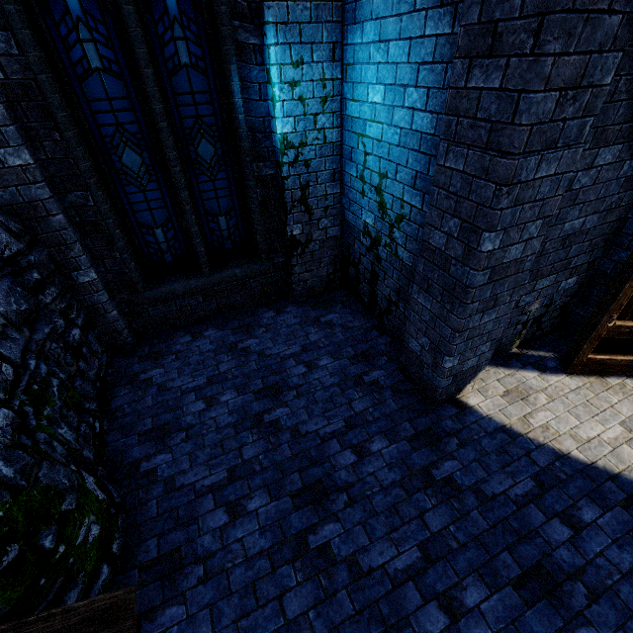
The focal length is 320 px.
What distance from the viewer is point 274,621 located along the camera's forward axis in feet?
8.64

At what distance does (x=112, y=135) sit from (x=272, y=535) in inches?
201

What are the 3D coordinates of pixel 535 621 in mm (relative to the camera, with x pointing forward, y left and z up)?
(2574, -1782, -2482)

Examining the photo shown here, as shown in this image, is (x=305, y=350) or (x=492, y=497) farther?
(x=305, y=350)

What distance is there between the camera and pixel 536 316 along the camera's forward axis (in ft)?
15.0

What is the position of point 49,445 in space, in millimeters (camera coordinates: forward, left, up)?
(2889, 2433, -1178)

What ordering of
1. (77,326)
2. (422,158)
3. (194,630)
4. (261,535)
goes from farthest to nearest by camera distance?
(77,326) → (422,158) → (261,535) → (194,630)

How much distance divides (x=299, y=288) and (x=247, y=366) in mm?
1844

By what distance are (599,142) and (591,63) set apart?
1.26 metres

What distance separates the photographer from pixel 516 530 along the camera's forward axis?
3066 millimetres

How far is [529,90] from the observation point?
206 cm

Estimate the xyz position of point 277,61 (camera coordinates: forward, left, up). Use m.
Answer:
(3.85, 0.48, 3.10)

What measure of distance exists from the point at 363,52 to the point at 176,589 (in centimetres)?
604

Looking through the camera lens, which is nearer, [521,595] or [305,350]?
[521,595]

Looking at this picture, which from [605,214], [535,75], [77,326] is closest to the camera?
[535,75]

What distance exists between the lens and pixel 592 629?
2527 millimetres

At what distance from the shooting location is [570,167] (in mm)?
2576

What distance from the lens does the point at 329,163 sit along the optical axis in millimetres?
4832

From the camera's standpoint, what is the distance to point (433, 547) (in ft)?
9.80

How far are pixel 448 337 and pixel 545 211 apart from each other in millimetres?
1463

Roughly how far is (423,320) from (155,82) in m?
4.21

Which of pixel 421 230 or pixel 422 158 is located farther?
pixel 421 230

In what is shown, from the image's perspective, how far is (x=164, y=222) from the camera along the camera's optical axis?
494cm
